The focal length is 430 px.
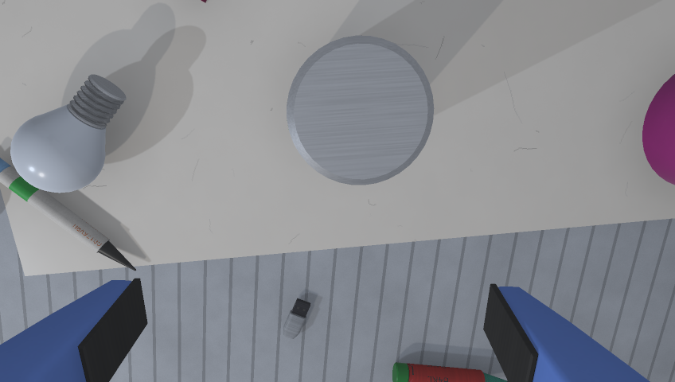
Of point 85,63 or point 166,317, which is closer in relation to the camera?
point 85,63

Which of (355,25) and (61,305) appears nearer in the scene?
(355,25)

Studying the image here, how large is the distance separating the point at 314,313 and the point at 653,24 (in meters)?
0.336

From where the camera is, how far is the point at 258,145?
0.326m

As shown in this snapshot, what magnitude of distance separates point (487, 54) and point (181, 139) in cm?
23.3

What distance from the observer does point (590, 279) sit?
0.363 metres

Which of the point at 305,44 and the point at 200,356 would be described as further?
the point at 200,356

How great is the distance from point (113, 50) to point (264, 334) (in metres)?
0.247

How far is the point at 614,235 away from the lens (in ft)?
1.162

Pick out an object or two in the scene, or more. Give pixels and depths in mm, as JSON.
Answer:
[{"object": "bulb", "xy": [68, 139], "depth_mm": 275}, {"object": "marker", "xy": [60, 214], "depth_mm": 321}, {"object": "plug", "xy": [296, 318], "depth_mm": 353}, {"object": "can", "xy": [360, 110], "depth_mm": 213}]

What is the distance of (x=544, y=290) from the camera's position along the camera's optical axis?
364 millimetres

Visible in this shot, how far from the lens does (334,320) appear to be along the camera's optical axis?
0.365 metres

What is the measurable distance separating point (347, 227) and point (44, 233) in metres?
0.235

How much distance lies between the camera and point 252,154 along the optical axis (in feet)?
1.074

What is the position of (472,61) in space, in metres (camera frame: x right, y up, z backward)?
(0.098, 0.094, -0.316)

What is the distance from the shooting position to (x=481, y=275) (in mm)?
359

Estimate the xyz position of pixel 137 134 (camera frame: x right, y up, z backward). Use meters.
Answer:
(-0.148, 0.041, -0.321)

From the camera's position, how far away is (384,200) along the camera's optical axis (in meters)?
0.340
